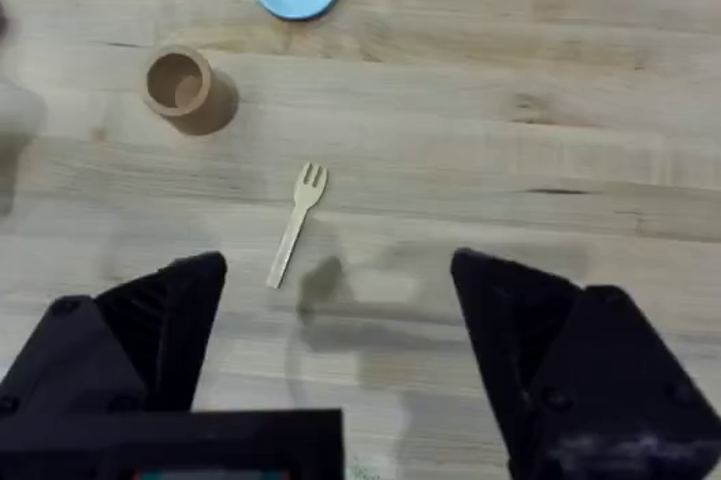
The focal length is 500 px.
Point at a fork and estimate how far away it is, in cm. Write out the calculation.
Pixel: (311, 183)
Opposite edges: (276, 287), (317, 164)
Apparent size = √((317 - 276)² + (287 - 164)²) = 130 px
True size ≈ 11.2 cm
Distance from the camera = focal length × true size / apparent size = 500 × 11.2 / 130 = 43.1 cm
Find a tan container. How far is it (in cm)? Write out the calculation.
Pixel: (189, 92)
Opposite edges: (149, 60), (227, 124)
Apparent size = √((227 - 149)² + (124 - 60)²) = 101 px
True size ≈ 7.9 cm
Distance from the camera = focal length × true size / apparent size = 500 × 7.9 / 101 = 39.1 cm
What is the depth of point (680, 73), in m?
0.432
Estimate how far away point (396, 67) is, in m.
0.443
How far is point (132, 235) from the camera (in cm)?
44.0
